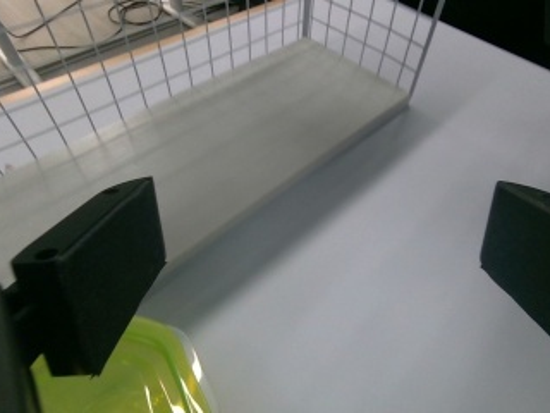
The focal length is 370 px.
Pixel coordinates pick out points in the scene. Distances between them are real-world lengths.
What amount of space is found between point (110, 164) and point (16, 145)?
9.5 cm

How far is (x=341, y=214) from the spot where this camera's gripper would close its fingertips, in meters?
0.192

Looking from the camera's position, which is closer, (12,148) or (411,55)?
(12,148)

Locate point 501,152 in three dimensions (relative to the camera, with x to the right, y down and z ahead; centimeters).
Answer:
(22.0, -5.3, 34.9)

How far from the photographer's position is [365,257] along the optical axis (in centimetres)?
27.4

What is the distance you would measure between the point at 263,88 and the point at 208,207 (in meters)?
0.158

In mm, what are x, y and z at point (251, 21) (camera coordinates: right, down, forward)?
(-30, -248, 502)

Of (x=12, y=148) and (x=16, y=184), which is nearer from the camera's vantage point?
(x=16, y=184)

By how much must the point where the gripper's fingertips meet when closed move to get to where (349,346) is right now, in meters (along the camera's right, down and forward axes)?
(0.031, 0.087, 0.122)

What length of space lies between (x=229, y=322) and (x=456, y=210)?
204 mm

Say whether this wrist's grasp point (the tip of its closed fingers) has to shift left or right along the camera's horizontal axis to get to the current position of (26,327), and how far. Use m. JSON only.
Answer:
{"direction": "left", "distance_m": 0.057}

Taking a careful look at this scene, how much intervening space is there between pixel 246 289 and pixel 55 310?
0.648ft

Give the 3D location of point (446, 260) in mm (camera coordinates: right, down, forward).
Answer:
(129, 41, 273)

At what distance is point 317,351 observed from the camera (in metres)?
0.231

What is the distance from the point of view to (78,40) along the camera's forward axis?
1656 millimetres

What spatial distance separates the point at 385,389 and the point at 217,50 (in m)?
0.394

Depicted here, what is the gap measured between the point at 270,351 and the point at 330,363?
0.124 feet

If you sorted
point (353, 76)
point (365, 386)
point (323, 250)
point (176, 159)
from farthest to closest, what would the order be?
point (353, 76), point (176, 159), point (323, 250), point (365, 386)

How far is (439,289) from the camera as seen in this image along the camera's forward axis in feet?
0.847

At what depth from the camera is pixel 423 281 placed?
0.262m

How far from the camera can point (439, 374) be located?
0.730 feet

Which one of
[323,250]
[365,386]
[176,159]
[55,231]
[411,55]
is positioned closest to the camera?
[55,231]

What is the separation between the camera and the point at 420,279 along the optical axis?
0.863 feet

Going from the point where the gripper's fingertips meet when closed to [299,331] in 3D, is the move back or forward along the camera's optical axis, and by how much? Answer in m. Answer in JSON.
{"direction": "forward", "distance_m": 0.128}

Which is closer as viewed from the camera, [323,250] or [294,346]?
[294,346]

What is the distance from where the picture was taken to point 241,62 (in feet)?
1.394

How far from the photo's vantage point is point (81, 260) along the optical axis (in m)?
0.067
